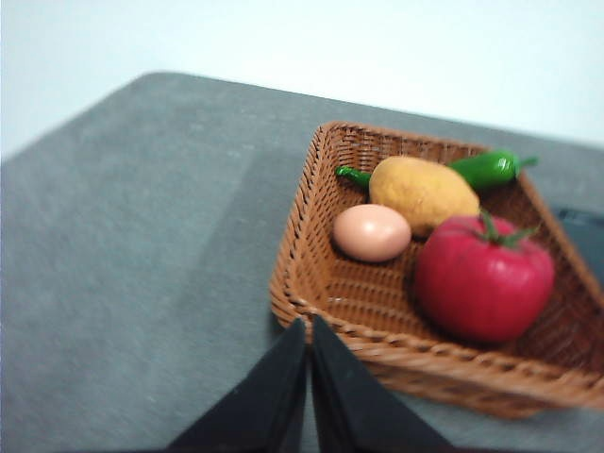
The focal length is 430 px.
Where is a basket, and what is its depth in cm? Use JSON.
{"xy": [311, 283], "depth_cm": 27.0}
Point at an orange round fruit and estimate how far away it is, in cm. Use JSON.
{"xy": [422, 192], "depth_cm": 33.6}
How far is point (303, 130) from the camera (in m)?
0.571
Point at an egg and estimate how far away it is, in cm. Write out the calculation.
Position in the image: (371, 232)
Endpoints: (331, 233), (411, 233)
Size in pixels = 411 - 331 = 80 px
Real size ≈ 6.1 cm
Depth = focal length * real size / size in pixels = 430 * 6.1 / 80 = 32.8 cm
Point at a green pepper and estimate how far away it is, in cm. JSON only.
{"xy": [486, 169], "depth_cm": 38.3}
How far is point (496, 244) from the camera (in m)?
0.251
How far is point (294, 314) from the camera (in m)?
0.205
